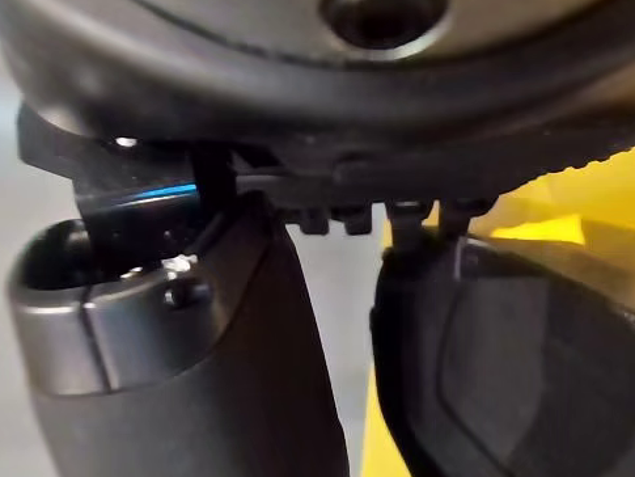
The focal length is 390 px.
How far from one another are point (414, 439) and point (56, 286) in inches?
5.64

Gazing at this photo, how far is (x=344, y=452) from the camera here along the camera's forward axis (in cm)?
9.0

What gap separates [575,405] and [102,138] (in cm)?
11.9

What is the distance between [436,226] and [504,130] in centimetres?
8.5

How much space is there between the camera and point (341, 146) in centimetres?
6.5

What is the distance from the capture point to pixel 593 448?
0.294 feet

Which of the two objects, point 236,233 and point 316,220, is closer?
point 236,233

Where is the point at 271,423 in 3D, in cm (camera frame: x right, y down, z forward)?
(-0.7, 3.0, 6.3)

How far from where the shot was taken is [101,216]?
0.214 ft

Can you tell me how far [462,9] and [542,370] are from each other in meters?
0.095

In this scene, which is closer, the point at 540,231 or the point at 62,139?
the point at 62,139

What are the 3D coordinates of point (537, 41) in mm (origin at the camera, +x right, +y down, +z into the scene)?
(30, -26, 54)

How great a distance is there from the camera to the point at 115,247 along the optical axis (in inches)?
2.57

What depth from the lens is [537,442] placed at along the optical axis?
0.345ft

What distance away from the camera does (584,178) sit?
13.0 centimetres

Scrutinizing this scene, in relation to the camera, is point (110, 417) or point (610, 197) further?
point (610, 197)

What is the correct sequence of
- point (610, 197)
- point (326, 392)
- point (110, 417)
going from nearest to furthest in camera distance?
point (110, 417)
point (326, 392)
point (610, 197)

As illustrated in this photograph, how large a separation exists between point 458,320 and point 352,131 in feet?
0.324

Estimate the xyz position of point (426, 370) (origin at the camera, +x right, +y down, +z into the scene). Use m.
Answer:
(0.044, 0.053, 0.154)

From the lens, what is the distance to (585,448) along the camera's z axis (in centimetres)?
9.1

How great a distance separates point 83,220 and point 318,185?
0.041 metres

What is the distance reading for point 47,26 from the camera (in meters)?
0.054

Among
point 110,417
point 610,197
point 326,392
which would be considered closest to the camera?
point 110,417
